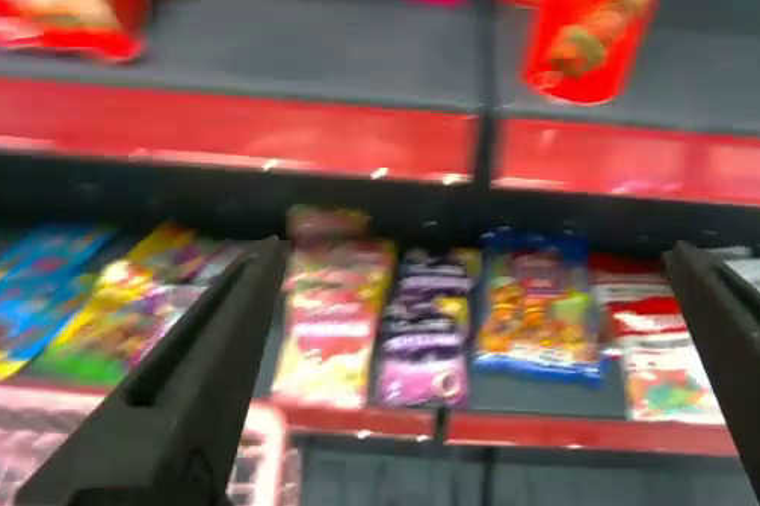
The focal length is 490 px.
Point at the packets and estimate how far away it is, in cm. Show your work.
Pixel: (428, 322)
Endpoints: (381, 322), (468, 331)
Span in pixels = sqrt((468 - 381)^2 + (331 - 322)^2) = 87 px
Physical span: about 11.8 cm
Depth = focal length * physical span / span in pixels = 490 * 11.8 / 87 = 66.5 cm
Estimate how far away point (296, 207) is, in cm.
74.3
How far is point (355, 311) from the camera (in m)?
0.64
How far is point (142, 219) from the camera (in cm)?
76.3
